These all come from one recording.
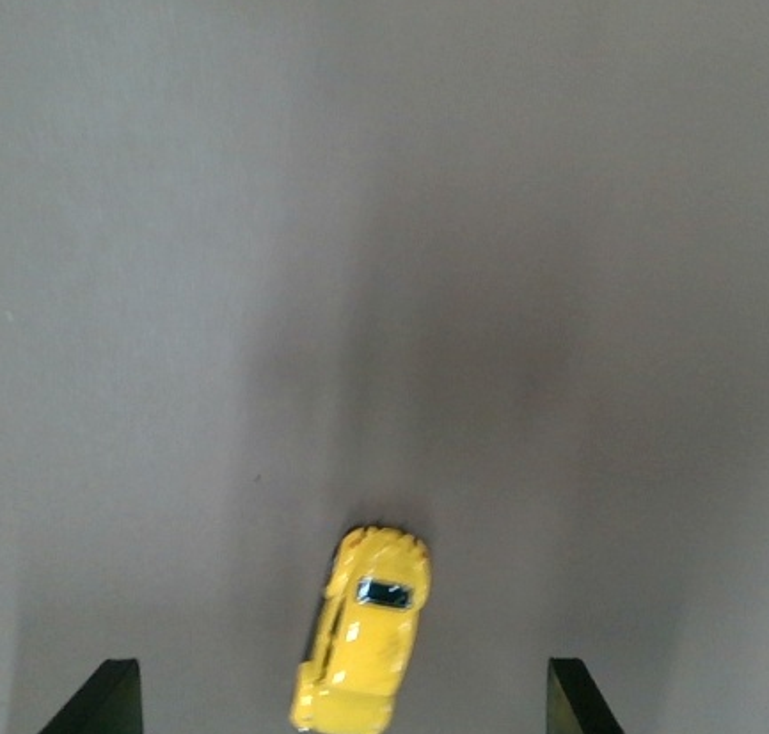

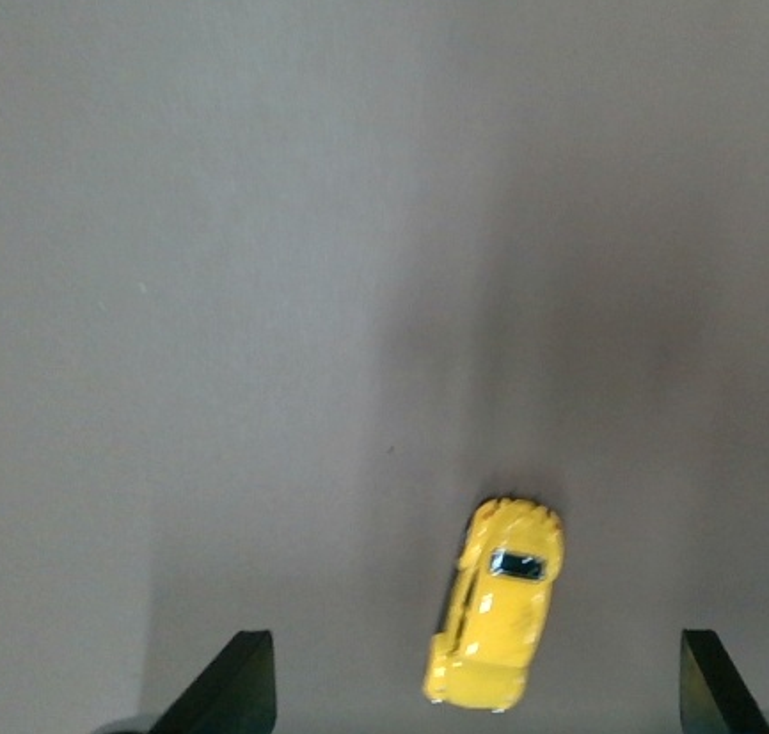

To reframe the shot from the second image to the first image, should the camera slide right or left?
right

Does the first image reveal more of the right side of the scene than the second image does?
yes

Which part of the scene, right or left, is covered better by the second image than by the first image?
left

